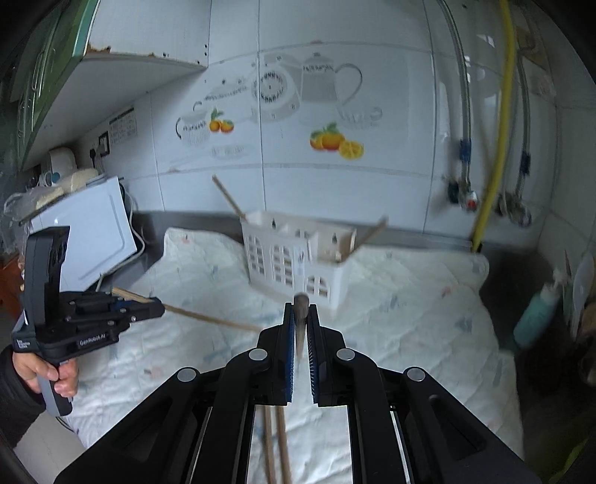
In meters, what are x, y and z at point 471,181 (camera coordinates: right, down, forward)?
(0.326, -0.136, 0.324)

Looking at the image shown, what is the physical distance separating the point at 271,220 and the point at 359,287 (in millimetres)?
215

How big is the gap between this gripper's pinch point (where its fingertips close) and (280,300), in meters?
0.289

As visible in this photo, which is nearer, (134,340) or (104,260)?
(134,340)

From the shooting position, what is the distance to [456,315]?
1.135ft

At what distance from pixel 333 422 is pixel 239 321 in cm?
22.6

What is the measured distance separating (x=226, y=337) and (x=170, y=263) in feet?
1.043

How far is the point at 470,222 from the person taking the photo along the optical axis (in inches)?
14.27

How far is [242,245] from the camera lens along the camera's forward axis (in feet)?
1.573

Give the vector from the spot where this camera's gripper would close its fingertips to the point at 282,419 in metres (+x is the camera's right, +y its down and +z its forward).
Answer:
(-0.018, 0.157, 0.088)

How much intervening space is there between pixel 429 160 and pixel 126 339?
2.087 ft

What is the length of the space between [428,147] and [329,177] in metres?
0.200

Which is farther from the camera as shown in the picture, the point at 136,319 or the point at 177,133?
the point at 177,133

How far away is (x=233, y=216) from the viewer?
50.3 centimetres

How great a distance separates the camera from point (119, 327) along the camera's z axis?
0.156 meters

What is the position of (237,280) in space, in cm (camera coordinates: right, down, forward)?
(-12.6, 5.7, 47.2)

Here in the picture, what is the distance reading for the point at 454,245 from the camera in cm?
37.7

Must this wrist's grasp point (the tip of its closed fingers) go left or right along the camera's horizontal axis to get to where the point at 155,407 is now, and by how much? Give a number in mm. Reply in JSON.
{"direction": "left", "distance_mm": 41}

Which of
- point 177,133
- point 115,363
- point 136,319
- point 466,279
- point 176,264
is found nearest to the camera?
point 136,319

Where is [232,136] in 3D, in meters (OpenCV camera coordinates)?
(-0.135, -0.247, 0.424)

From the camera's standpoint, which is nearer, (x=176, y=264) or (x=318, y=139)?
(x=318, y=139)

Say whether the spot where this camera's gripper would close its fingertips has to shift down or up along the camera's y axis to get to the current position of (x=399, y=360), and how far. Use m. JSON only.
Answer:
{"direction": "down", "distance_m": 0.119}

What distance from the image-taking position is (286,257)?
14.07 inches

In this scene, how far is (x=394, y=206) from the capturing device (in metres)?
0.405

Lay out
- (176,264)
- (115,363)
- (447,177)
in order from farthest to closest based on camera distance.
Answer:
1. (176,264)
2. (447,177)
3. (115,363)

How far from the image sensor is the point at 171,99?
0.406 m

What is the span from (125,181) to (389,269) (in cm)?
81.2
